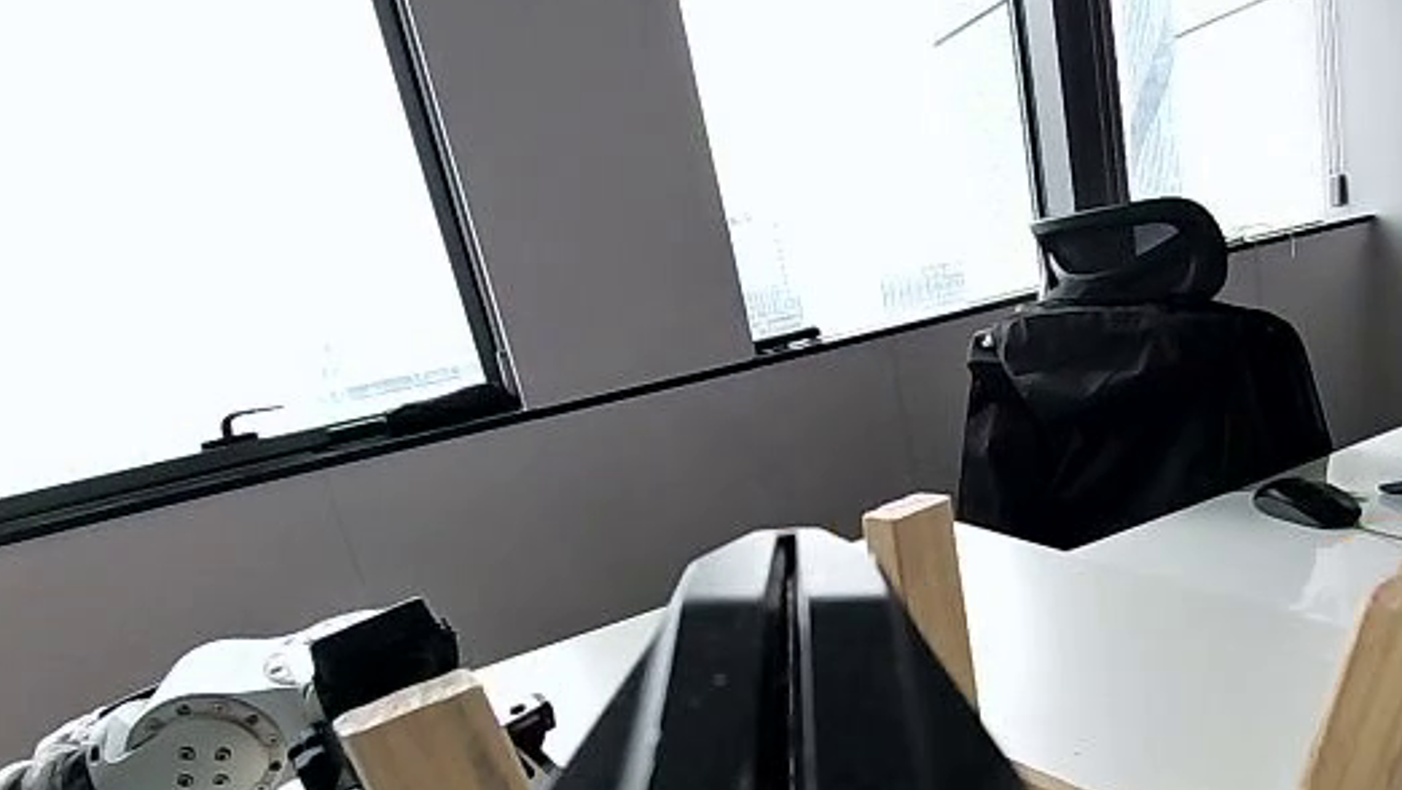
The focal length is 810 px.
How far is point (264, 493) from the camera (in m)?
1.286
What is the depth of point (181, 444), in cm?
138.3
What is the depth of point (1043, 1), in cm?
184.5
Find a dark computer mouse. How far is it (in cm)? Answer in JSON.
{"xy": [1309, 503], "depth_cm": 81.3}
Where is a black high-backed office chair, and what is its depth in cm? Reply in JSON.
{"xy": [1132, 393], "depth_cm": 98.5}
